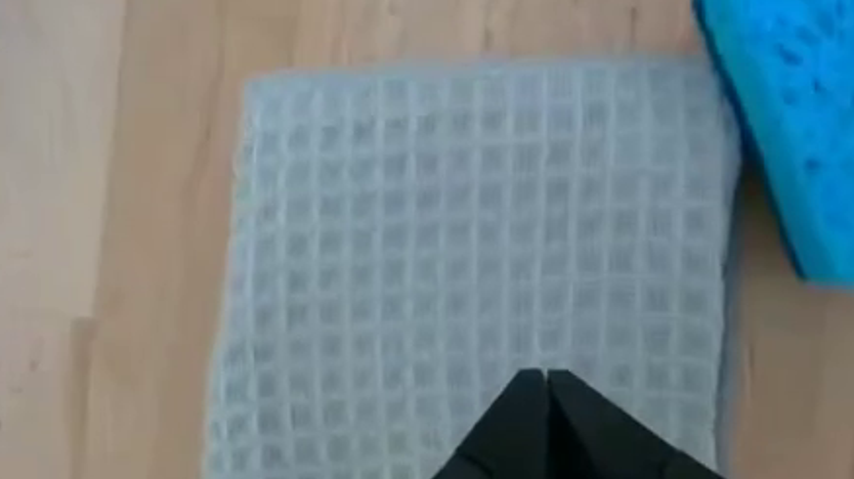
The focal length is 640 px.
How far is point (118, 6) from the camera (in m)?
0.16
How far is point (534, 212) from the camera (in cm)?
13.1
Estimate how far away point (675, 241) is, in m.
0.13
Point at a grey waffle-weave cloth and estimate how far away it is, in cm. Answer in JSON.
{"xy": [475, 294], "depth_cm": 13.4}
